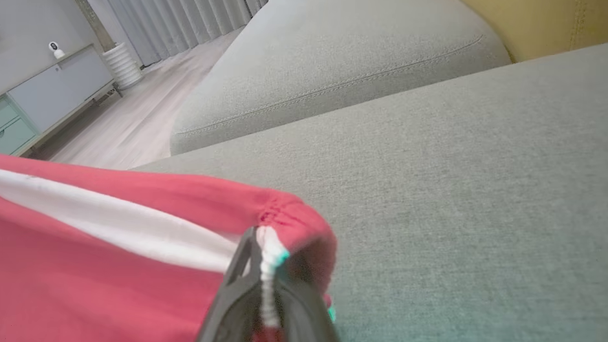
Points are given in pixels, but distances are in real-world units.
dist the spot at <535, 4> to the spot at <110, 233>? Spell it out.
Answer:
Twenty inches.
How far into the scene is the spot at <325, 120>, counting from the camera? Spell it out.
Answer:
Twelve inches.
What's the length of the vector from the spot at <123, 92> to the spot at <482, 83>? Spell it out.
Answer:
One hundred thirty-five inches.
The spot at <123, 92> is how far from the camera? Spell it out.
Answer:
One hundred nineteen inches.
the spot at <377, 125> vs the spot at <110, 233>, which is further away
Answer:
The spot at <377, 125>.
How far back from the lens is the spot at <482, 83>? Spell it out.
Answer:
Eleven inches.
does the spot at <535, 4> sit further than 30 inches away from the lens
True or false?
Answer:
False.
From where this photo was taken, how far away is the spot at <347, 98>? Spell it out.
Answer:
Nineteen inches.
